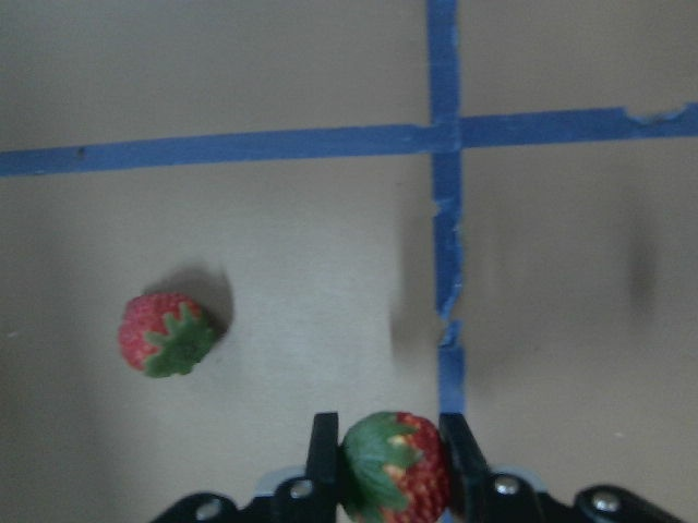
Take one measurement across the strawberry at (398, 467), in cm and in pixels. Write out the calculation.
Real size ≈ 2.7 cm
Edges: (340, 467), (446, 467)
Size in pixels = 446 - 340 = 106 px
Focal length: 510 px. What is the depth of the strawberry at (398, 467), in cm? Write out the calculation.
Distance from the camera = focal length × real size / size in pixels = 510 × 2.7 / 106 = 13.0 cm
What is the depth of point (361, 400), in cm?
19.3
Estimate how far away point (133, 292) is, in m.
0.204
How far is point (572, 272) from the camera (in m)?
0.167
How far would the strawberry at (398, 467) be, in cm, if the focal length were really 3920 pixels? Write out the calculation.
Distance from the camera = focal length × real size / size in pixels = 3920 × 2.7 / 106 = 99.8 cm
